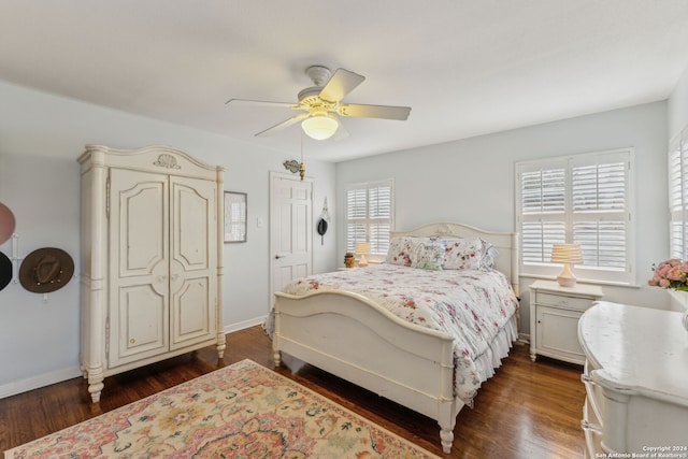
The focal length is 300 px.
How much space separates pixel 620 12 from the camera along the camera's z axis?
1.67 m

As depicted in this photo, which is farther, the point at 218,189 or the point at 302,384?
the point at 218,189

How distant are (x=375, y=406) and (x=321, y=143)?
329cm

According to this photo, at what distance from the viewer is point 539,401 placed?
7.68 feet

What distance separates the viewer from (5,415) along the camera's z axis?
7.22ft

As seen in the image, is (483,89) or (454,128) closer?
(483,89)

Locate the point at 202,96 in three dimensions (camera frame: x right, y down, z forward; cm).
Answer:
(-128, -121, 275)

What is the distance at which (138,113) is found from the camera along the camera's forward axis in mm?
3168

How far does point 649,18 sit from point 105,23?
123 inches

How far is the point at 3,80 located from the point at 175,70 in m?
1.48

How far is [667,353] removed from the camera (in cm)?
111

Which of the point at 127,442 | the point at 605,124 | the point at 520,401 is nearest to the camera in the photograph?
the point at 127,442

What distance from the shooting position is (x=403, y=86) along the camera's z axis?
8.34ft

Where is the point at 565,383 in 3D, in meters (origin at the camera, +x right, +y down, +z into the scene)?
(1.92, 1.33, 2.62)

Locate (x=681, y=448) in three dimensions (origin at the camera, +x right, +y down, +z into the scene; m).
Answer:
(0.96, 0.62, 0.86)

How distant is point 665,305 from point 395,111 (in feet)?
10.3

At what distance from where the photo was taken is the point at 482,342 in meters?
2.27

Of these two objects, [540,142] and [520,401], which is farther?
[540,142]

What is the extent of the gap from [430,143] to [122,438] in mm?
4398

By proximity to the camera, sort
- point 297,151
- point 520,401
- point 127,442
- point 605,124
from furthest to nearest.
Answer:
point 297,151, point 605,124, point 520,401, point 127,442

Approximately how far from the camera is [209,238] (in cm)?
318

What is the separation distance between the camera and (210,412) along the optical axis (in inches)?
87.6

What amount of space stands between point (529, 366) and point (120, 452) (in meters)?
3.35
